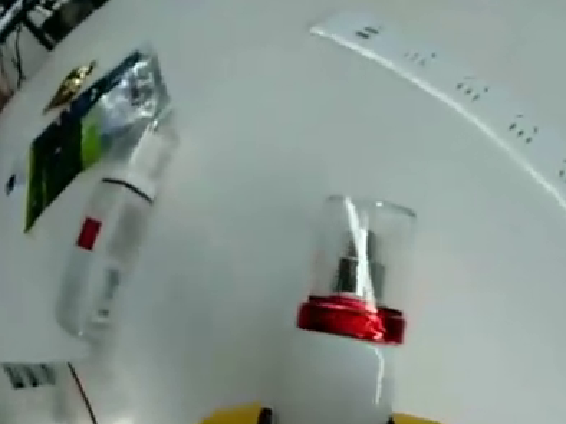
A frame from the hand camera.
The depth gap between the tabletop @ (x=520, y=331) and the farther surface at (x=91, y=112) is 4.4 inches.
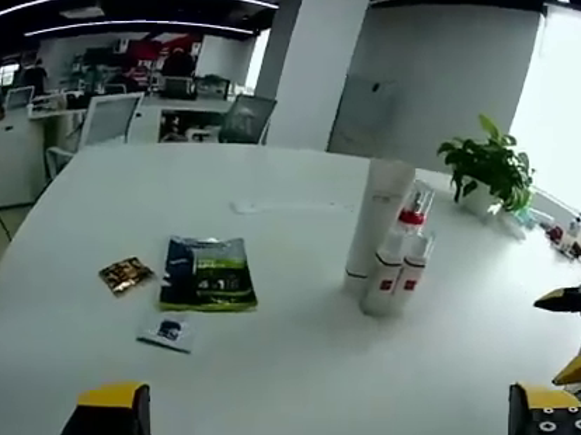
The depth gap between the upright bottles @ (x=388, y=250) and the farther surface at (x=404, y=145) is 105.3 inches.
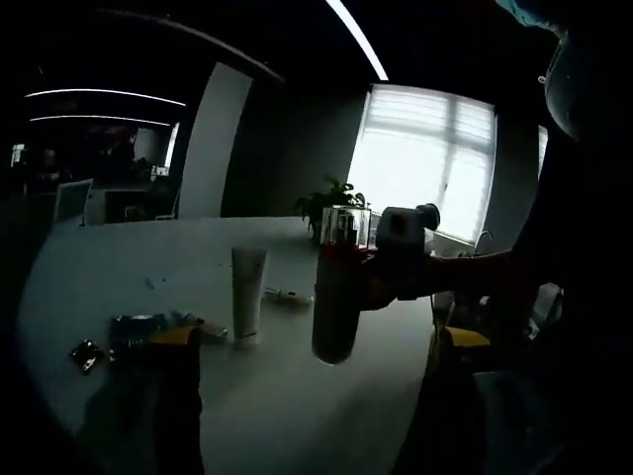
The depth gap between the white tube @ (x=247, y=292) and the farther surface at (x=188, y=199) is 83.1 inches.
